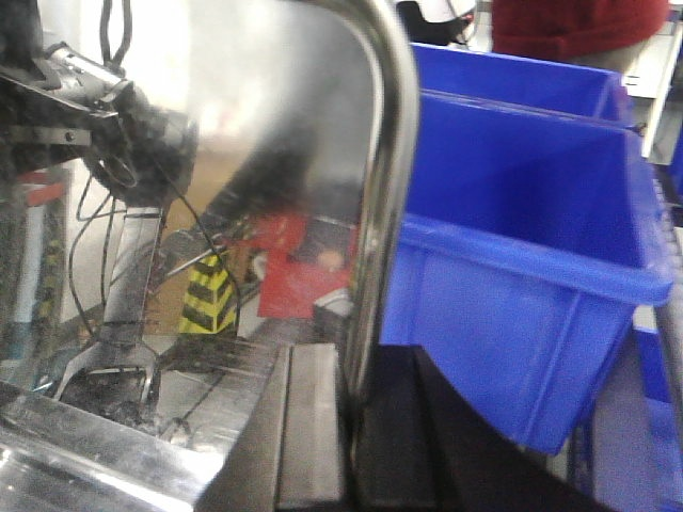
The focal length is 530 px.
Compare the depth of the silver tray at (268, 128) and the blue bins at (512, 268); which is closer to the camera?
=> the silver tray
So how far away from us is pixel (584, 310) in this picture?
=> 33.1 cm
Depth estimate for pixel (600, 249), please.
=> 52.7 cm
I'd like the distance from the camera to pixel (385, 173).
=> 9.7 cm
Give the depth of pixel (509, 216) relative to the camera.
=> 69.7 cm
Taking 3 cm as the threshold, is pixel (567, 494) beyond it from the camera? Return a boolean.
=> true
